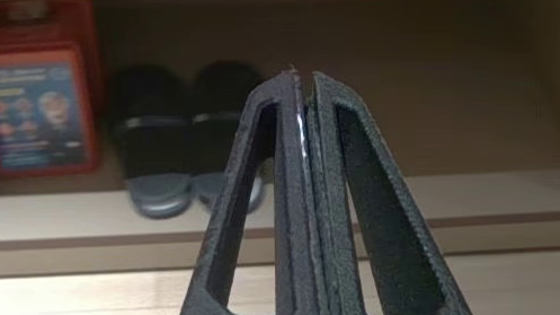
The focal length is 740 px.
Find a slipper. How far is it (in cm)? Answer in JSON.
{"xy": [149, 103], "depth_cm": 101.3}
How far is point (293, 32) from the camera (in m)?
1.188
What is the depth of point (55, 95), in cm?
88.3
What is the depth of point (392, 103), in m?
1.062
